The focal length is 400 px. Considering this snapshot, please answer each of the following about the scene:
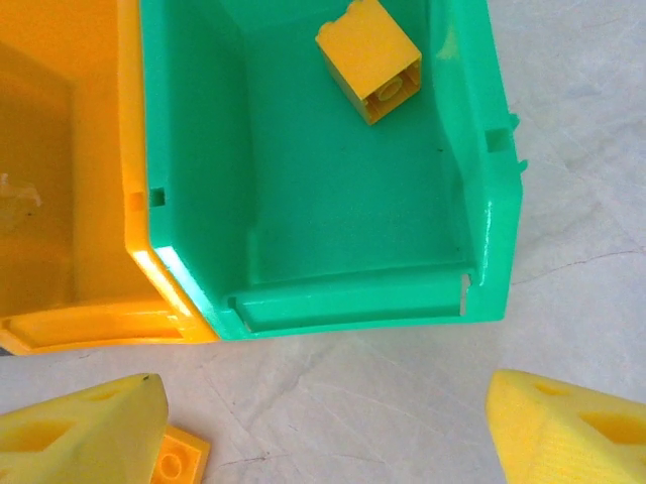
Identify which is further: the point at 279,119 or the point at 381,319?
the point at 279,119

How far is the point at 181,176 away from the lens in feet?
0.477

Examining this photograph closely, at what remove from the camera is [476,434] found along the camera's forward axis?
7.02 inches

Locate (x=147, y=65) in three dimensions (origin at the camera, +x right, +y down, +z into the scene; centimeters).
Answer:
(-6.3, -6.7, 14.7)

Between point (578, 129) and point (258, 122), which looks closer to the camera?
point (578, 129)

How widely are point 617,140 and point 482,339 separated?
0.350ft

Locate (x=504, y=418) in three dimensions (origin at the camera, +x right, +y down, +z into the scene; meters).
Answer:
(0.040, 0.038, 0.085)

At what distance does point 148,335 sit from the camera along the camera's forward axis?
18.7cm

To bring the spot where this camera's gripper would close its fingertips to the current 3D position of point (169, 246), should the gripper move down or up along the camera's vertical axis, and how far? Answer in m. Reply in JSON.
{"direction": "up", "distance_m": 0.034}

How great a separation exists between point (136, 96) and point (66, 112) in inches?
5.36

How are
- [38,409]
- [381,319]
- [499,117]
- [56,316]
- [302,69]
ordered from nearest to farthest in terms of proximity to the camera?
[38,409] → [499,117] → [381,319] → [56,316] → [302,69]

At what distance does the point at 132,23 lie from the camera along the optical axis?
0.151 m

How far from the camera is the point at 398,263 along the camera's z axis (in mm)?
192

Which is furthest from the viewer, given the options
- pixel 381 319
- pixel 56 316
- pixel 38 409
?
pixel 56 316

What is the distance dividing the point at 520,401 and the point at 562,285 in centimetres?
11.9

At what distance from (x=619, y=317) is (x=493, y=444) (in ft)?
0.255

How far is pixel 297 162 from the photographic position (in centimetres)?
21.0

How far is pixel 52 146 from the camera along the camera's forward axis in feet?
0.767

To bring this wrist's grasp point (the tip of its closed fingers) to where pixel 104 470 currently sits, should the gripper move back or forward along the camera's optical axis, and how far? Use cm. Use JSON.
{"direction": "back", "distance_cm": 2.4}

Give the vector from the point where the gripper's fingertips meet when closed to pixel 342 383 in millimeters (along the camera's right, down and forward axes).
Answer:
(11, 35, 104)

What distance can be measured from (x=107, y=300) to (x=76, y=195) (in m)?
0.091

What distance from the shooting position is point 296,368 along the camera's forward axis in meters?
0.203

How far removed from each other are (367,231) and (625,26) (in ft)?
0.485

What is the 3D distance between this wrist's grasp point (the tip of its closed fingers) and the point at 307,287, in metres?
0.069

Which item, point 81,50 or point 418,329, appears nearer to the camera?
point 418,329

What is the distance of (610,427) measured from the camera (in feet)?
0.229

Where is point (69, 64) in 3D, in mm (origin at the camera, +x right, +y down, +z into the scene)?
(-150, -108, 236)
